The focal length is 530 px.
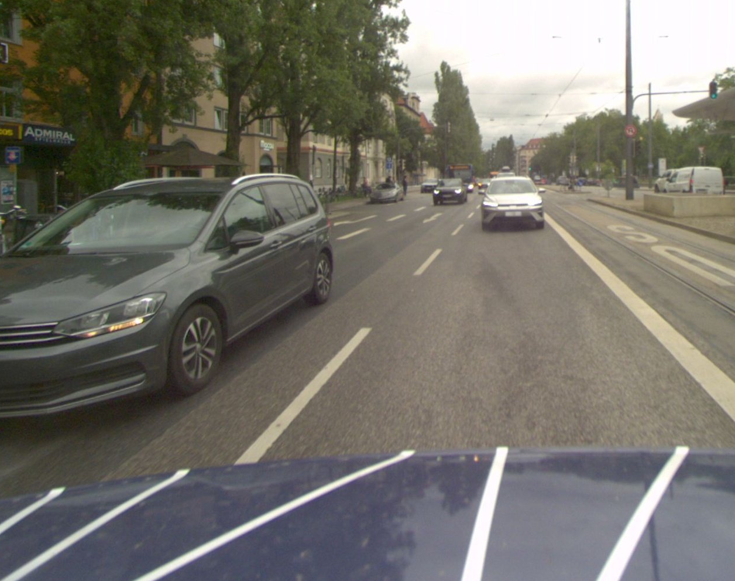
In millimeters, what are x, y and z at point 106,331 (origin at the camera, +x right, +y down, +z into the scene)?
(-1537, 204, 3962)

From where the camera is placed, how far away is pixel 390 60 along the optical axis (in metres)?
40.7

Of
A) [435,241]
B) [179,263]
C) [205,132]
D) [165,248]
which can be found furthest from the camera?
[205,132]

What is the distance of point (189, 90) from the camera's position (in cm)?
1917

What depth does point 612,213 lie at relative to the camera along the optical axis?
62.1 ft

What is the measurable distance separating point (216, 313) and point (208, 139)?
1467 inches

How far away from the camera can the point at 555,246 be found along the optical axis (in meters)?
11.2

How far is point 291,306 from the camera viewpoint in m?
6.22

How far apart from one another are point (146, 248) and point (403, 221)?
15436mm

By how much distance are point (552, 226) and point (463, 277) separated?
24.9 feet

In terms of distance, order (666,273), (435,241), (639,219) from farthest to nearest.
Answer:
(639,219) > (435,241) > (666,273)

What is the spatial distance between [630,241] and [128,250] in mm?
9678

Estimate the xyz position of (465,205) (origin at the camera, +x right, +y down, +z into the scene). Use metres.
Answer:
(5.53, -4.61, 29.22)

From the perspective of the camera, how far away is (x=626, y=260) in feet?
29.5

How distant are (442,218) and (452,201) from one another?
363 inches

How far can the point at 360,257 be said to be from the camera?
474 inches

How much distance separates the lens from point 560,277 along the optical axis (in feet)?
26.2

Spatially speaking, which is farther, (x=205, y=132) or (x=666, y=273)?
(x=205, y=132)

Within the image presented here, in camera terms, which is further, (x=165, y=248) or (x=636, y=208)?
(x=636, y=208)

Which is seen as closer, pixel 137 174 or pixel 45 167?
pixel 137 174

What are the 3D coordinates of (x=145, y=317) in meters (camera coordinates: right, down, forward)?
(-1.41, 0.14, 4.20)

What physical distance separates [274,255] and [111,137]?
16471 millimetres

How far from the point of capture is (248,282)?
5318 millimetres
